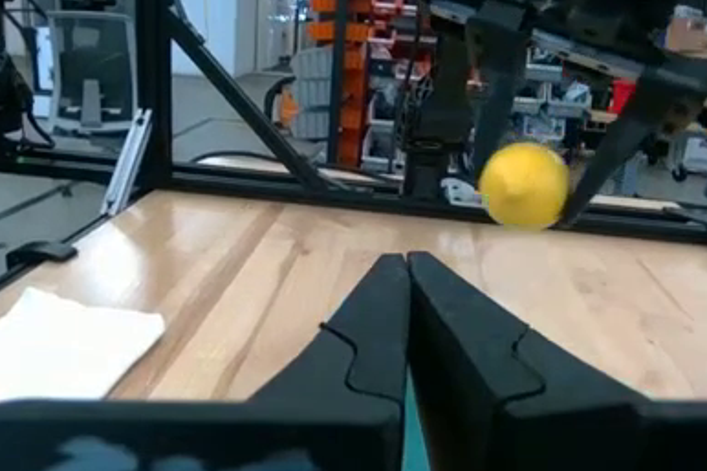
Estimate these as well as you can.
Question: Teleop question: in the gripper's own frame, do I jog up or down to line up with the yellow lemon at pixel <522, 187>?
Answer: Go down.

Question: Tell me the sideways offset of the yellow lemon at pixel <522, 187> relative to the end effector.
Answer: Probably 2.8 inches right.

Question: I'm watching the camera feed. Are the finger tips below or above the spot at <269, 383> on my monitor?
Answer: In the picture, the finger tips are above the spot at <269, 383>.

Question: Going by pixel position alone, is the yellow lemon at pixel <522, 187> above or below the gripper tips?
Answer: The yellow lemon at pixel <522, 187> appears above the gripper tips in the picture.

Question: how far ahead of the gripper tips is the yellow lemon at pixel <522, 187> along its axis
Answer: Roughly 6.3 inches ahead of the tips.

